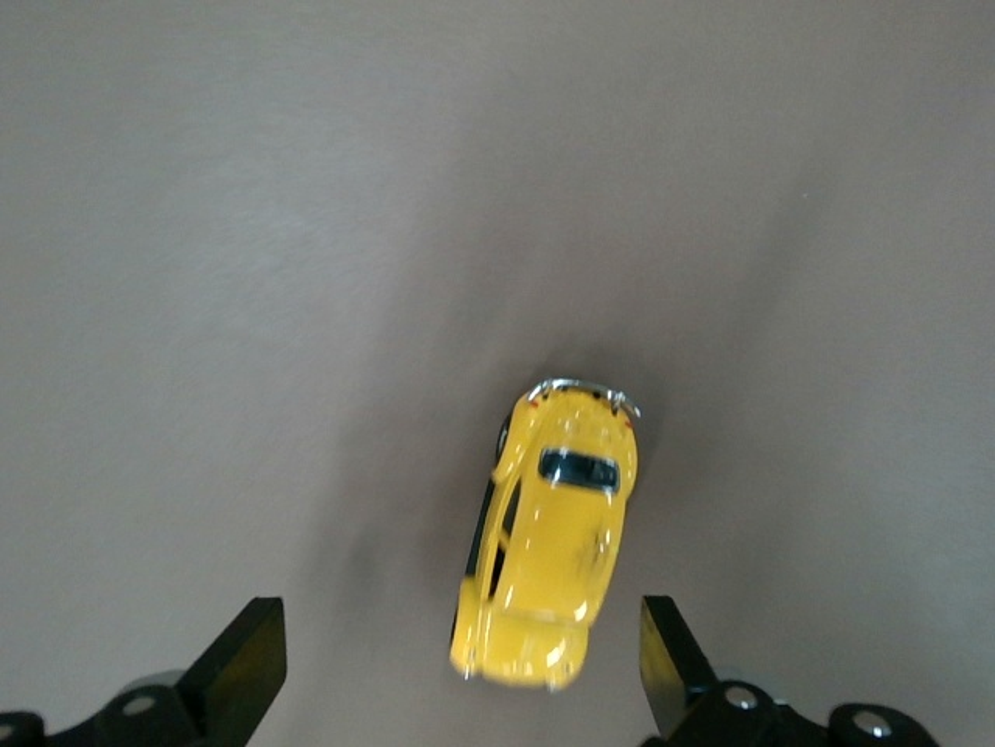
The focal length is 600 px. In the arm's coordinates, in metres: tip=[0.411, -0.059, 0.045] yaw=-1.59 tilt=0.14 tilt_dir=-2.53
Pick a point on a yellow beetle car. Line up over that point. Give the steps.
Yellow beetle car: at (544, 551)
Where the gripper would land: (461, 527)
Error right in the picture ~ 0.026 m
Error up in the picture ~ 0.006 m (measured parallel to the ground, though from here the point appears below the landing spot)
Picture right, in the arm's axes = (cos(yaw), sin(yaw)) = (cos(-1.59), sin(-1.59)) = (-0.019, -1.000)
Picture up, in the arm's axes = (-sin(yaw), cos(yaw)) = (1.000, -0.019)
Move = error right * picture right + error up * picture up = 0.026 * (-0.019, -1.000) + 0.006 * (1.000, -0.019) = (0.006, -0.026) m
Target = tip + move = (0.411, -0.059) + (0.006, -0.026) = (0.417, -0.085) m
Distance to move = sqrt(0.006**2 + (-0.026)**2) = 0.027 m
Lined up to begin with (within 0.02 m)? 0.027 >= 0.02, so no
